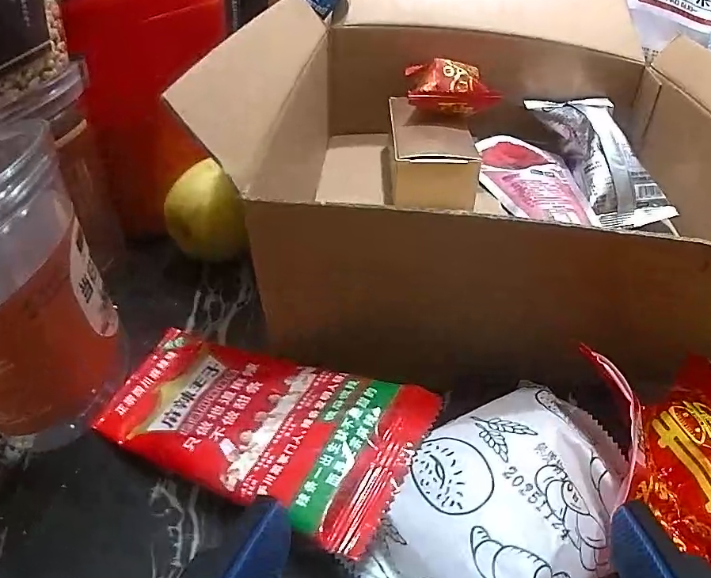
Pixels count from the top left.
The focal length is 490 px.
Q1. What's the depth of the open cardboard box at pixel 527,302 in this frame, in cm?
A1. 14.5 centimetres

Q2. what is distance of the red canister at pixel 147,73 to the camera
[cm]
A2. 21.0 centimetres

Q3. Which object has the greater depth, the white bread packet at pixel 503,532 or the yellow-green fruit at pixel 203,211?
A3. The yellow-green fruit

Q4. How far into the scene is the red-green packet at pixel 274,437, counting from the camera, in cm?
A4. 13.8 centimetres

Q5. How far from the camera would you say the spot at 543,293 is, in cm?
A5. 14.1 centimetres

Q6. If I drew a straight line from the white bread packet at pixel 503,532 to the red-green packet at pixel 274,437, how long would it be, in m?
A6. 0.071 metres

